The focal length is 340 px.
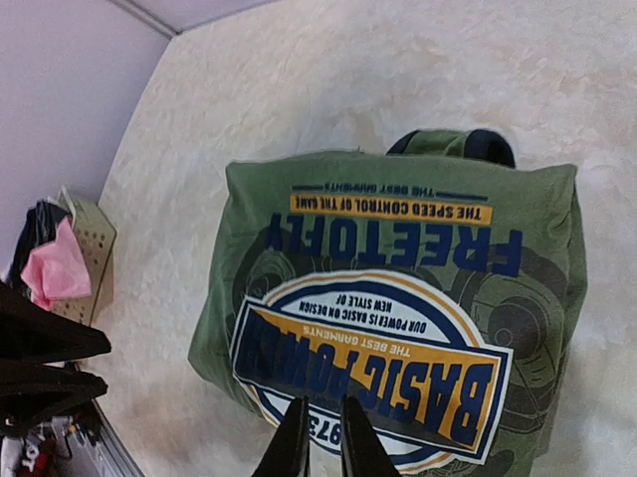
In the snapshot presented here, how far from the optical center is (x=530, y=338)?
0.475 feet

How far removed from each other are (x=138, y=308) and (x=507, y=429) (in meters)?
0.444

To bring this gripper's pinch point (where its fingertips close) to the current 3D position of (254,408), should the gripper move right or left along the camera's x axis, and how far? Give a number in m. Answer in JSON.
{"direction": "left", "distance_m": 0.048}

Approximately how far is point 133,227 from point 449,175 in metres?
0.460

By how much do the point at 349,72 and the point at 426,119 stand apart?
0.339 ft

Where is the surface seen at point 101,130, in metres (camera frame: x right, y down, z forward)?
(-0.467, -0.227, 0.596)

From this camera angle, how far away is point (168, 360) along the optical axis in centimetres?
35.5

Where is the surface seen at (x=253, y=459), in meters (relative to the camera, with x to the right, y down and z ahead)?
(-0.062, 0.206, 0.264)

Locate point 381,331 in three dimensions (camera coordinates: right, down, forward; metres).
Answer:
(0.035, 0.054, 0.187)

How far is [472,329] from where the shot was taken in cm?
16.0

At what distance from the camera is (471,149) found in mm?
194

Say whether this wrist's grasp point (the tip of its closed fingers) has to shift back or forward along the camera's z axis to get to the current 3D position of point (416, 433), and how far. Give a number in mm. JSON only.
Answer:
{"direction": "forward", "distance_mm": 60}

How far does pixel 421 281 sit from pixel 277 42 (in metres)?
0.356

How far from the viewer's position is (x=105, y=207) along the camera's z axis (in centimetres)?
56.4

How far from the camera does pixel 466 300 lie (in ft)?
0.549

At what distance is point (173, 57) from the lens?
56.4 cm

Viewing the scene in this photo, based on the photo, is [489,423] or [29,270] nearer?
[489,423]

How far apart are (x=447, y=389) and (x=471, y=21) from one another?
0.297 meters

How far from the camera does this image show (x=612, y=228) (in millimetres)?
160

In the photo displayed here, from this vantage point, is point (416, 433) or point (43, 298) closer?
point (416, 433)

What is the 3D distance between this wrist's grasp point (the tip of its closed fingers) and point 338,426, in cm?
10.3

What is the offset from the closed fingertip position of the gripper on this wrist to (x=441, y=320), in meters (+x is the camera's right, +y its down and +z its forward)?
(0.063, -0.008, 0.076)

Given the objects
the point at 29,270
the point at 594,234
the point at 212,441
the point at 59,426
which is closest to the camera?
the point at 594,234

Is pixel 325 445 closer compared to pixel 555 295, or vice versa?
pixel 555 295

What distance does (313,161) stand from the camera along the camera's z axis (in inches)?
9.43

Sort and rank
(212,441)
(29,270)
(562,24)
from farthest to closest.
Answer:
(29,270) > (212,441) > (562,24)

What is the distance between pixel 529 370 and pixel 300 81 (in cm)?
33.1
